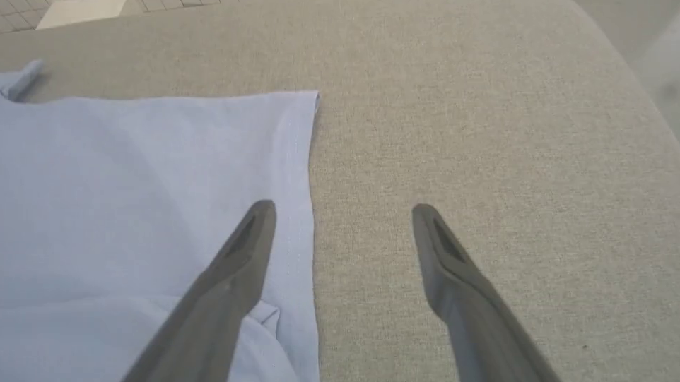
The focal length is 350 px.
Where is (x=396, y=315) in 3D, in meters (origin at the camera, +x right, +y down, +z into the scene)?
(0.036, 0.079, 0.225)

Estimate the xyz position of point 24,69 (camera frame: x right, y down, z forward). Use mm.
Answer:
(-330, -127, 343)

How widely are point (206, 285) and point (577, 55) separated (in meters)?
0.389

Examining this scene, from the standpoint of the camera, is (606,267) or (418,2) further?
(418,2)

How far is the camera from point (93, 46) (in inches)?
14.64

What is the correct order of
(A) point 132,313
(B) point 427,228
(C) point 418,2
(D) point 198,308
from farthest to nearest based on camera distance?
(C) point 418,2
(A) point 132,313
(B) point 427,228
(D) point 198,308

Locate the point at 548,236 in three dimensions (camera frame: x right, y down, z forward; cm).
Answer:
(14.4, 3.2, 24.4)

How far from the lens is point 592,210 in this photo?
0.252 meters

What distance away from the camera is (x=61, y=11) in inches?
32.66

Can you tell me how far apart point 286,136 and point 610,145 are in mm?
257

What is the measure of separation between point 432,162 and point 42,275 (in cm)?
29.8

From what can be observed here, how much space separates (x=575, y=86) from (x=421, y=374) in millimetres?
275

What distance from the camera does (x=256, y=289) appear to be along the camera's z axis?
0.286ft

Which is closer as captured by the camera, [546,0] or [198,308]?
[198,308]

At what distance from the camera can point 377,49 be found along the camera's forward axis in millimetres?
336

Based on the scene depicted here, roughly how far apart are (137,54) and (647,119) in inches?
19.07

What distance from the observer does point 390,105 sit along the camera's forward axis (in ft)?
0.975

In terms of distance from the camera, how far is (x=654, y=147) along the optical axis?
0.275 meters

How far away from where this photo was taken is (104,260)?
24.1cm

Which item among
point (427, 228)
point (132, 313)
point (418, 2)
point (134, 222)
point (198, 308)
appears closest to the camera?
point (198, 308)

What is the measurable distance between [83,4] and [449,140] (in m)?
1.019

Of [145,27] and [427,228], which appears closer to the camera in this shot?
[427,228]

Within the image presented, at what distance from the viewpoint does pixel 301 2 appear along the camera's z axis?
1.291 feet
